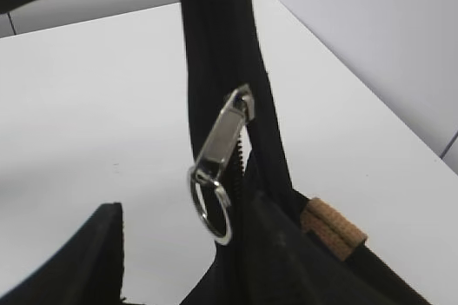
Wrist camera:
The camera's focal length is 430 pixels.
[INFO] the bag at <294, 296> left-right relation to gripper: Right.
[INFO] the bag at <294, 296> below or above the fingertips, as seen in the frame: Below.
